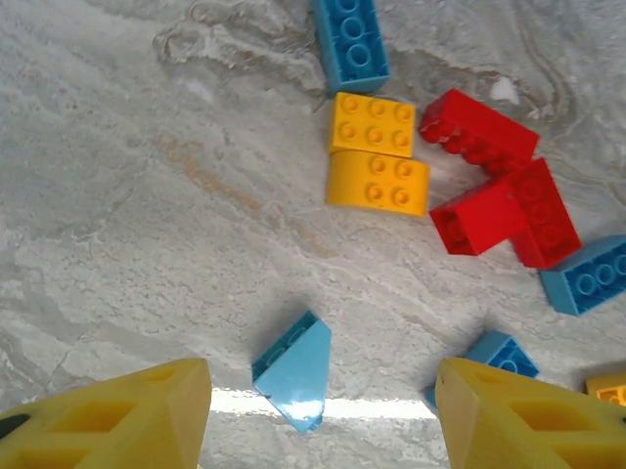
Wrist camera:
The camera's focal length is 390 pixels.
(1) Say the depth of the wedge at [293, 371]. Measure in cm. Round it.
Solution: Approx. 20cm
(2) From this vantage point, how far off is the surface at [10, 112] in cm? Round it.
Solution: Approx. 20cm
(3) How far away from the viewer does the surface at [530, 248] sit in cm? Round it.
Solution: Approx. 24cm
(4) Which would the camera see as farther away: the surface at [289, 358] or the surface at [395, 324]?
Solution: The surface at [395, 324]
(5) depth from camera for the surface at [82, 68]
Measure in cm. Round it.
Solution: Approx. 21cm
